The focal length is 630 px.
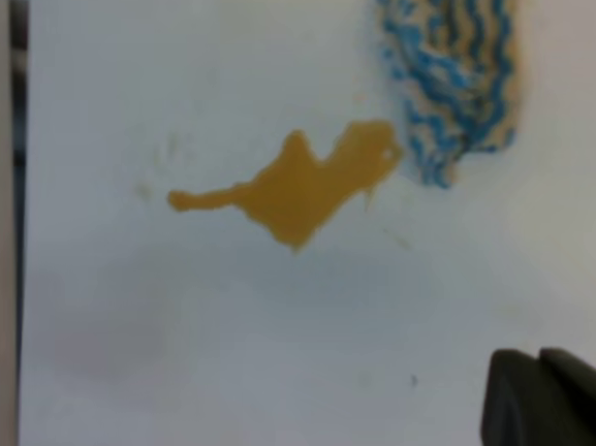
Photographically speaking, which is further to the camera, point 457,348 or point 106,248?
point 106,248

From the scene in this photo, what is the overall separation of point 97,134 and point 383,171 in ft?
0.950

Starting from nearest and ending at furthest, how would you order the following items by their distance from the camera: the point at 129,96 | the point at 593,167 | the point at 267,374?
1. the point at 593,167
2. the point at 267,374
3. the point at 129,96

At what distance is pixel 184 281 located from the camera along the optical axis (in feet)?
1.459

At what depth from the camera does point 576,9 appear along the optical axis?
0.952ft

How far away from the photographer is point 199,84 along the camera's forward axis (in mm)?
451

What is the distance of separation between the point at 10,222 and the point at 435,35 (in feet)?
1.667

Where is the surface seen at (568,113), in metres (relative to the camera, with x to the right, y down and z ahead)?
(0.121, -0.049, 0.289)

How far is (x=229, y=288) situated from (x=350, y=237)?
0.333ft

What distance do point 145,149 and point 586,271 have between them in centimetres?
33.0

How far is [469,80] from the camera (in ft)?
1.027

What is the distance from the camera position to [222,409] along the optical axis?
41.0cm

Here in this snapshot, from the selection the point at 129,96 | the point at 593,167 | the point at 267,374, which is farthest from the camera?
the point at 129,96

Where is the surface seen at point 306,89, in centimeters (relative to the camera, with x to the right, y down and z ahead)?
(0.5, -8.2, 38.7)

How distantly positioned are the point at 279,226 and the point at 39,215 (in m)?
0.297

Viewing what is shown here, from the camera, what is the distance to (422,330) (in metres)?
0.323

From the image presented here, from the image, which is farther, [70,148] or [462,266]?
[70,148]

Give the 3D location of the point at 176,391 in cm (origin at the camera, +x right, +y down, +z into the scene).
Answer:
(-8.6, 11.9, 44.1)

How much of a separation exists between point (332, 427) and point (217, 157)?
19.4 centimetres

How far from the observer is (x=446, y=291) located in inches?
12.46

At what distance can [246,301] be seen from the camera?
1.324ft

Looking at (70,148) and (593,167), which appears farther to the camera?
(70,148)

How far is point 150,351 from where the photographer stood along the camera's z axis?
46.2cm
